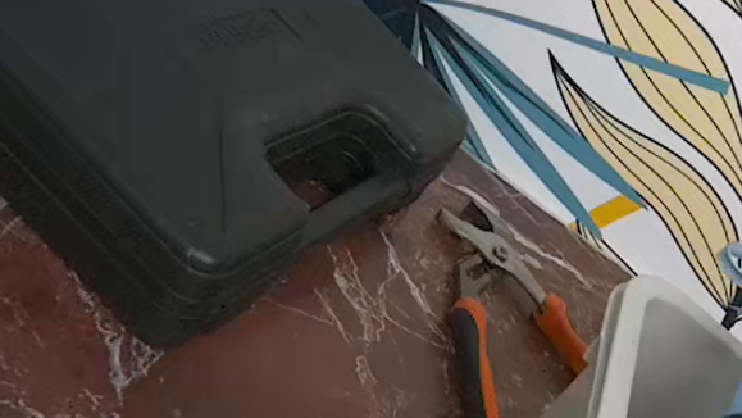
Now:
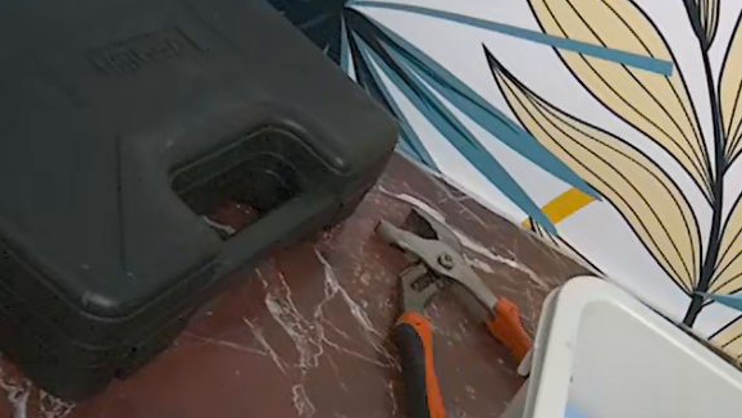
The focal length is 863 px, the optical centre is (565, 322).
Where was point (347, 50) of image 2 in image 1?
[419, 45]
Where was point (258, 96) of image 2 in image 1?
[344, 81]
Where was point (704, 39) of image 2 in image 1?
out of view
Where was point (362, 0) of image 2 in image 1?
out of view
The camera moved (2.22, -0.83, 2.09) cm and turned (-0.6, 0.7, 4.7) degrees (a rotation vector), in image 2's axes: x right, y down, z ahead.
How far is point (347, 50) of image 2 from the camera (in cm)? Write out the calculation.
In image 1: (419, 45)
Lens distortion: small, but non-square pixels can throw off triangulation
Estimated depth ≈ 59.0 cm
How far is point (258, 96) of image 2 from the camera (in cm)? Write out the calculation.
In image 1: (344, 81)
Lens distortion: small, but non-square pixels can throw off triangulation
Estimated depth ≈ 43.2 cm
